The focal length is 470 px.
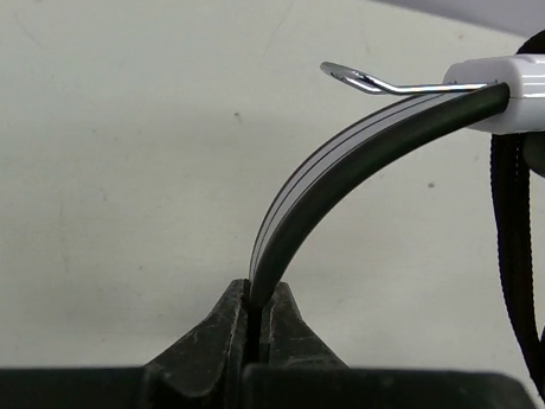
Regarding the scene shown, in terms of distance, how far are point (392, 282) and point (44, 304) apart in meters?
0.285

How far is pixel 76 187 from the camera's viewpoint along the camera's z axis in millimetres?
366

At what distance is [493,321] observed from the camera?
42.8 centimetres

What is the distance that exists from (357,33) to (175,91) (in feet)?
0.671

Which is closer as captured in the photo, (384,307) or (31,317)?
(31,317)

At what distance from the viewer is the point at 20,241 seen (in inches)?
13.49

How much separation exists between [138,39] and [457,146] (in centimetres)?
32.8

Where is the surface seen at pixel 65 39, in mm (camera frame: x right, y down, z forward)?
(-175, -139, 405)

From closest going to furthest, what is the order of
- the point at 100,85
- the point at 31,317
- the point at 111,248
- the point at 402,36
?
the point at 31,317
the point at 111,248
the point at 100,85
the point at 402,36

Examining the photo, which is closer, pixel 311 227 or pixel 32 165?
pixel 311 227

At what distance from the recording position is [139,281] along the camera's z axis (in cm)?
35.5

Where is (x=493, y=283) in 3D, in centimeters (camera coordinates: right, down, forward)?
(21.4, 7.7, 44.1)

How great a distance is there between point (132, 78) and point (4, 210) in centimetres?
15.0

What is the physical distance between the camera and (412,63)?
50.2 centimetres

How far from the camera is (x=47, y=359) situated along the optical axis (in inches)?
12.64

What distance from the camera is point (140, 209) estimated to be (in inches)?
14.72

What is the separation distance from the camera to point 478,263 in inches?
17.48

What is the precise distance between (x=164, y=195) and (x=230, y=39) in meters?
0.168

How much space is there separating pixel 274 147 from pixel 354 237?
109 mm

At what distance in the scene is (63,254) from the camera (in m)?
0.347

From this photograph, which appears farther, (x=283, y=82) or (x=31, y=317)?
(x=283, y=82)

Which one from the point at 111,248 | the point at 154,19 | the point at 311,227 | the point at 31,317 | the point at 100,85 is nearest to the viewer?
the point at 311,227

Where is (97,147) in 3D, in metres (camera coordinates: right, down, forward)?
(-0.141, -0.046, 0.381)
